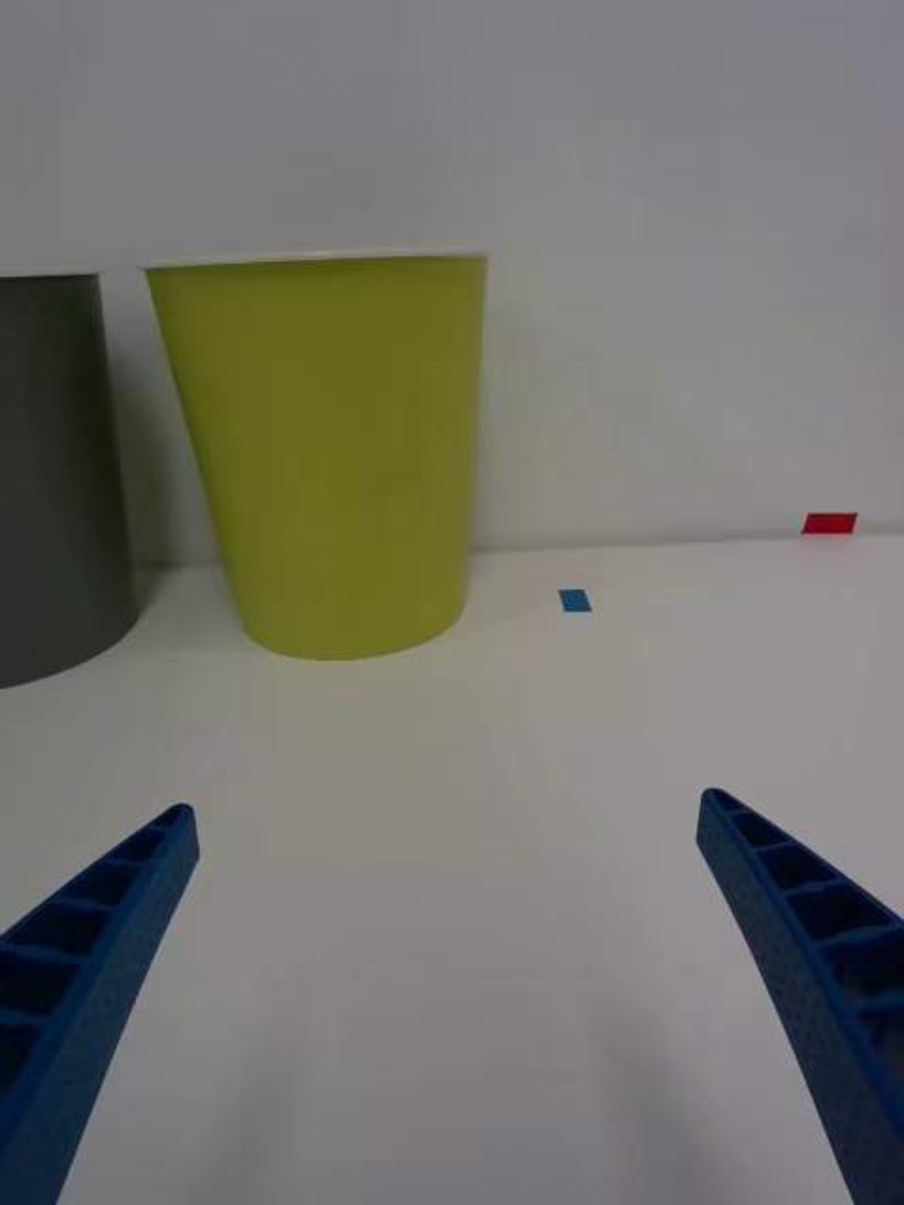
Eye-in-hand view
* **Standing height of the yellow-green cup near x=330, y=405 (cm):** 22.3
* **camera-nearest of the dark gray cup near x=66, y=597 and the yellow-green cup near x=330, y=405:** yellow-green cup
